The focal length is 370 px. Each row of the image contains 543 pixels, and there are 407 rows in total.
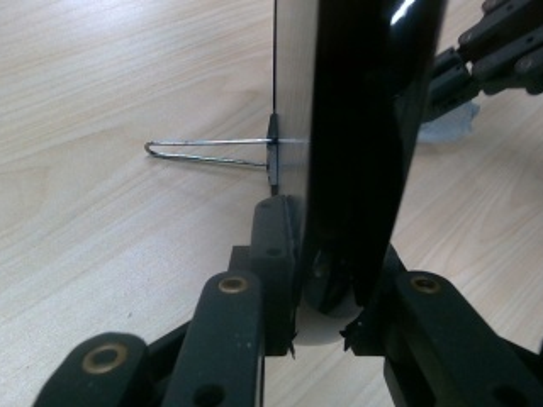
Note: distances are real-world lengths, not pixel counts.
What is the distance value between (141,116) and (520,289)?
0.837 ft

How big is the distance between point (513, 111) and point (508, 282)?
14.8 cm

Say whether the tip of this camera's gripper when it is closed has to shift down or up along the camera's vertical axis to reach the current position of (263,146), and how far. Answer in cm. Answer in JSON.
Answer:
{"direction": "up", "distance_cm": 4.3}

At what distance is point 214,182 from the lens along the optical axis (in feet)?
0.704

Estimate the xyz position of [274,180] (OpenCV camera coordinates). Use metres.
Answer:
(0.001, -0.013, 0.209)

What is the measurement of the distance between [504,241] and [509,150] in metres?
0.079

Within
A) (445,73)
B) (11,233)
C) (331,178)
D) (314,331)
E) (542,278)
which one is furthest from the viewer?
(542,278)

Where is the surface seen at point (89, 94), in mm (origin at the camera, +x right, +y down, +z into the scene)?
(-110, -66, 222)

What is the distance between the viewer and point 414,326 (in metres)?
0.064

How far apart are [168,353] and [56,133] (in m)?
0.186

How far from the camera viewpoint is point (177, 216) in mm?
202

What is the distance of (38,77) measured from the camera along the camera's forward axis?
22.0 centimetres

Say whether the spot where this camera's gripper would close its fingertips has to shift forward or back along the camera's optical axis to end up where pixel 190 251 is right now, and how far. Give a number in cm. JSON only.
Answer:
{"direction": "forward", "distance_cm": 8.1}

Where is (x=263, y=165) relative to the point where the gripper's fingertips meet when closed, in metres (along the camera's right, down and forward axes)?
(-0.015, -0.031, 0.112)

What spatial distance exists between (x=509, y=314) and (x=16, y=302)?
0.865ft

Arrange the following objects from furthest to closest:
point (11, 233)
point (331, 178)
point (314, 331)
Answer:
point (11, 233)
point (314, 331)
point (331, 178)

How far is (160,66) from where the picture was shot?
241 mm

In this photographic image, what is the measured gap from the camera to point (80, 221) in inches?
7.48

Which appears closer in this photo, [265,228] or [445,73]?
[265,228]

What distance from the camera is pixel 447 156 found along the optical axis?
25.8 centimetres

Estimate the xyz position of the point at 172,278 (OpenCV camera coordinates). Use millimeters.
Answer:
(-50, 38, 187)

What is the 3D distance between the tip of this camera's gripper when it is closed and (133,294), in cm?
10.9

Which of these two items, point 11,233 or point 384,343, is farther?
point 11,233

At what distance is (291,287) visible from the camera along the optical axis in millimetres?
77

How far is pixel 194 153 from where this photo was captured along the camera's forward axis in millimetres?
220

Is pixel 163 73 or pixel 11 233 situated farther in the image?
pixel 163 73

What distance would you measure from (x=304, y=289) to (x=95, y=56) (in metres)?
0.232
